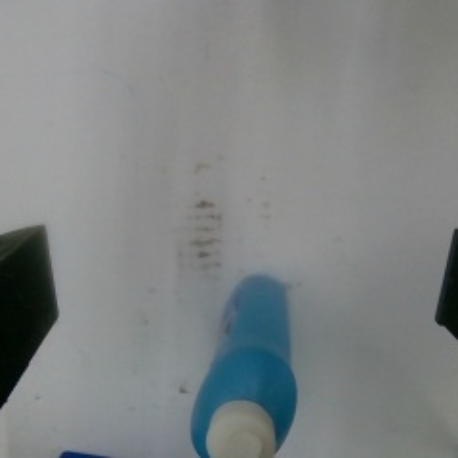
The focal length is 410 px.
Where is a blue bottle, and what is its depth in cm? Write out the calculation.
Position in the image: (245, 407)
Edge pixels: (215, 360), (295, 385)
Size in the image = sqrt((295 - 215)**2 + (385 - 360)**2) = 84 px
Physical size ~ 4.4 cm
Depth = focal length * physical size / size in the image = 410 * 4.4 / 84 = 21.5 cm
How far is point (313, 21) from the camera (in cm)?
33.2
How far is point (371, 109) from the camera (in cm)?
33.4
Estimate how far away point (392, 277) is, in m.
0.351
